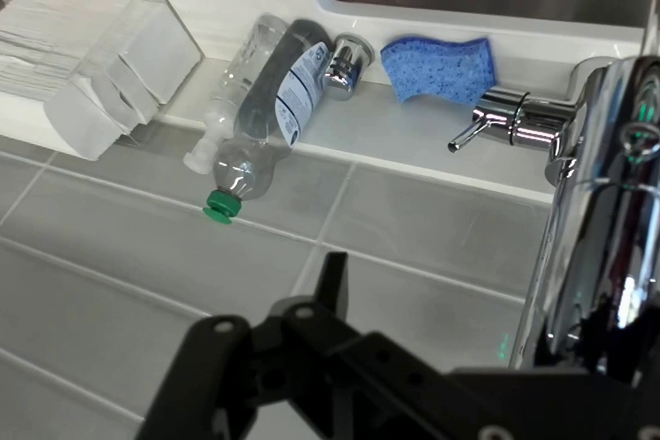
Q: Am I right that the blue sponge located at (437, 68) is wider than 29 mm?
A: Yes.
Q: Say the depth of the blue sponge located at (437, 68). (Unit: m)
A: 0.447 m.
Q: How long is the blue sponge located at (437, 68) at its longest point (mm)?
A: 108 mm.
